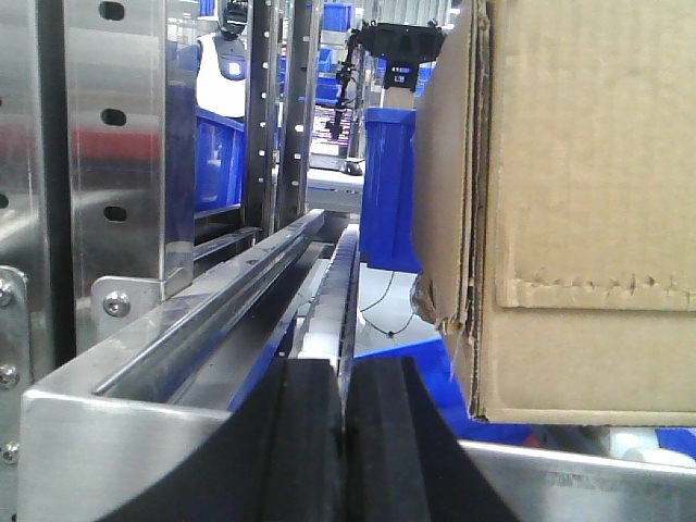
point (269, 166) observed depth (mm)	901
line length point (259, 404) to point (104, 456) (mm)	124
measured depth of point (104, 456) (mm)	181
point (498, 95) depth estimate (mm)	231
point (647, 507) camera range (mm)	198
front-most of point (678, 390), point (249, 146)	point (678, 390)
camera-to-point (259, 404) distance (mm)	86
